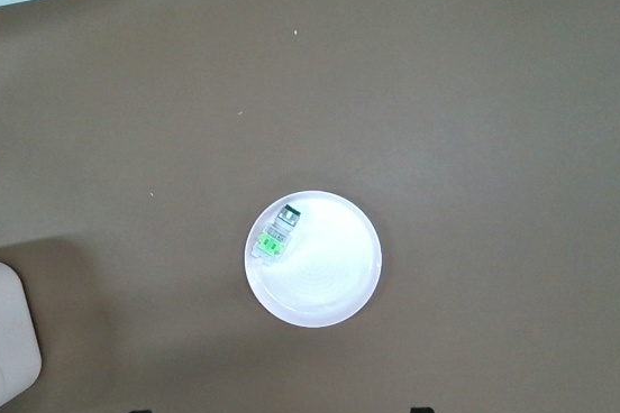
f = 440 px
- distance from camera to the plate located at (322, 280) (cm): 60.0
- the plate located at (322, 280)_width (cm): 18.4
